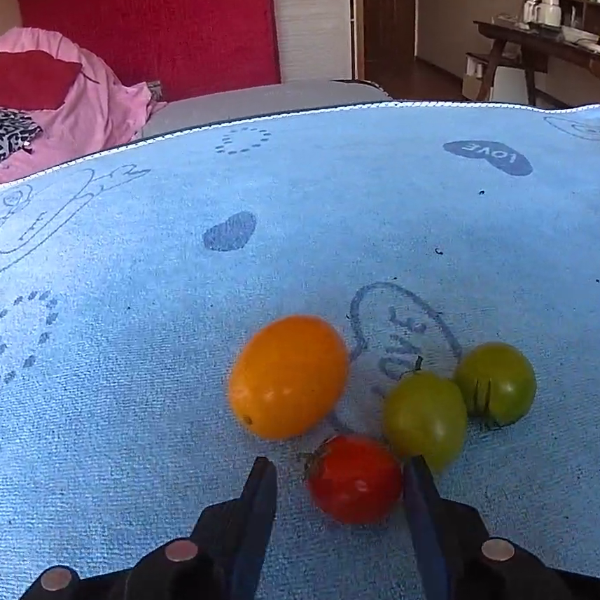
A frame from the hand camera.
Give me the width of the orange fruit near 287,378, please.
Edge to edge, the orange fruit near 287,378 spans 4.3 centimeters.
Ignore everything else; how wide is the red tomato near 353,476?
For the red tomato near 353,476, the width is 2.7 centimeters.
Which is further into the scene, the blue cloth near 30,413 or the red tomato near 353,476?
Of the two, the blue cloth near 30,413 and the red tomato near 353,476, the farther is the blue cloth.
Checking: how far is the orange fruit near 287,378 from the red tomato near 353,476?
distance from the orange fruit near 287,378 to the red tomato near 353,476 is roughly 3.7 centimeters
